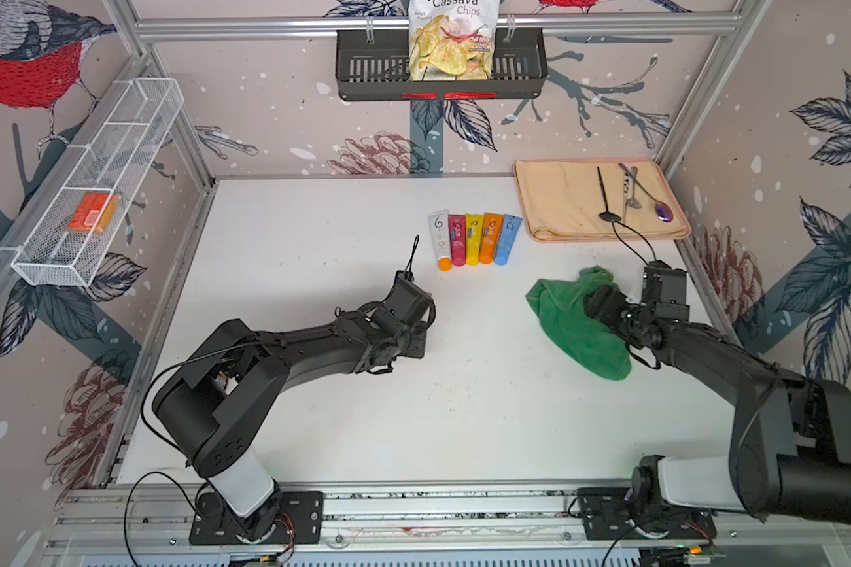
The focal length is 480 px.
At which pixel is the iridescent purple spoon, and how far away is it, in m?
(664, 213), 1.147 m
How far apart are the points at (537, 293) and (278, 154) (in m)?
0.730
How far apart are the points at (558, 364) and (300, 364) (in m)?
0.578
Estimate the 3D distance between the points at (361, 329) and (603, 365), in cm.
50.9
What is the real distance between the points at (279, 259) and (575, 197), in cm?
72.5
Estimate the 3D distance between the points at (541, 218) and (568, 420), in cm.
45.4
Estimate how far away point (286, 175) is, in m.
1.274
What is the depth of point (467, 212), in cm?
115.6
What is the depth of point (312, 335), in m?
0.571
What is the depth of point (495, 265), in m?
1.058
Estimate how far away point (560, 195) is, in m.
1.186
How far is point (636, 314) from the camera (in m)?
0.794
